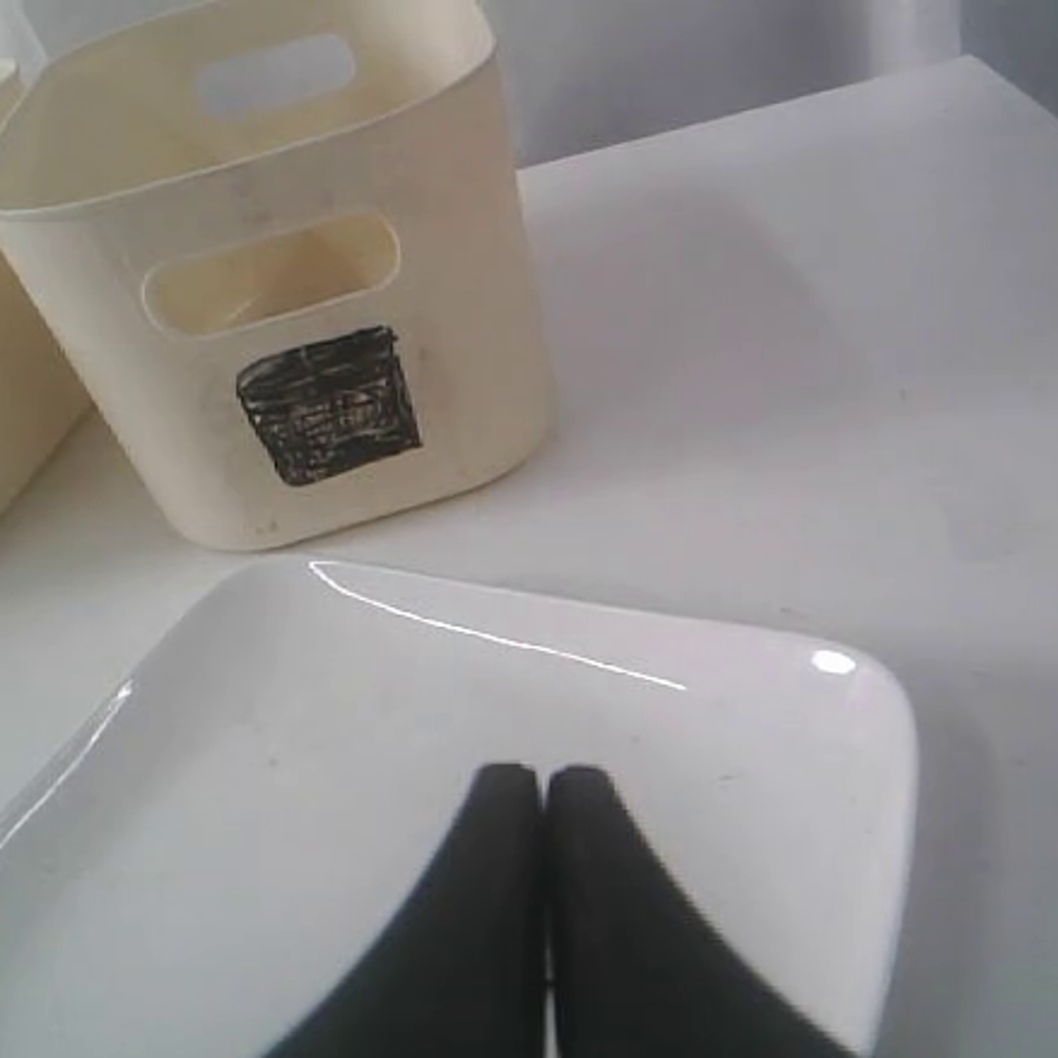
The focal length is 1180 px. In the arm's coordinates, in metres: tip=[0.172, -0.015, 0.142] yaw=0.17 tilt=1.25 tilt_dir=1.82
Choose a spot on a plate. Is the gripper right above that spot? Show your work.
Plate: at (244, 772)
Where the gripper would land: below the picture
Error right in the picture ≈ -0.125 m
Error up in the picture ≈ 0.166 m
Picture right, in the arm's axes = (cos(yaw), sin(yaw)) = (cos(0.17), sin(0.17)) = (0.986, 0.169)
Picture up, in the arm's axes = (-sin(yaw), cos(yaw)) = (-0.169, 0.986)
Move = error right · picture right + error up · picture up = -0.125 · (0.986, 0.169) + 0.166 · (-0.169, 0.986) = (-0.151, 0.143) m
Target = tip + move = (0.172, -0.015) + (-0.151, 0.143) = (0.021, 0.128) m
Length of the move = √((-0.151)² + 0.143²) = 0.208 m
Lined up (within 0.02 m)? 0.208 ≥ 0.02, so no
